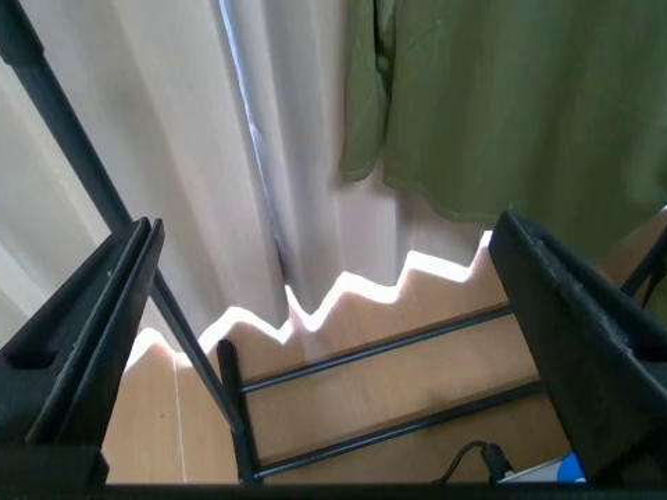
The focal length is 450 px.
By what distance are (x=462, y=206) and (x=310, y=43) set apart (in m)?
0.280

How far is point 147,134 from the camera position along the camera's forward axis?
0.553 m

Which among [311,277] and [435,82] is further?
[311,277]

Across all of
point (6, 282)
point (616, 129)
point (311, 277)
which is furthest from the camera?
point (311, 277)

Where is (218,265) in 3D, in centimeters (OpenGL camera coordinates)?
(-20.6, -2.8, -79.5)

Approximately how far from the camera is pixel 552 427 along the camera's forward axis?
888 millimetres

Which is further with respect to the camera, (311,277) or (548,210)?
(311,277)

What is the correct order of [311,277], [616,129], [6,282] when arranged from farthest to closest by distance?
[311,277] > [6,282] > [616,129]

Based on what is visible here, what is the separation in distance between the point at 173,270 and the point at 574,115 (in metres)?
0.605

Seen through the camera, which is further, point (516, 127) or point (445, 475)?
point (445, 475)

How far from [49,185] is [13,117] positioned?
0.354ft

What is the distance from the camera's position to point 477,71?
0.489m

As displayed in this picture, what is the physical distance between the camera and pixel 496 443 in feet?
2.882

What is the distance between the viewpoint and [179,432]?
0.894m

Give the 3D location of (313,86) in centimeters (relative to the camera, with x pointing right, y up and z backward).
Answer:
(-2.7, 21.7, -59.5)

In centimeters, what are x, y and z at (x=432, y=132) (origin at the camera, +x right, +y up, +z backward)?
(12.4, 14.9, -58.0)

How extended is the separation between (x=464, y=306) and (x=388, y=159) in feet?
1.663

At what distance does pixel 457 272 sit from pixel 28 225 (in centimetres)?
85.7

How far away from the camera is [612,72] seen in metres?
0.424

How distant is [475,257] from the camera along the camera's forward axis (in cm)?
104.5

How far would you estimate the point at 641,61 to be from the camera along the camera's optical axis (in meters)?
0.405

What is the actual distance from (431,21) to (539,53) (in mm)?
118

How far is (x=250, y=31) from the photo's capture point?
0.511 m
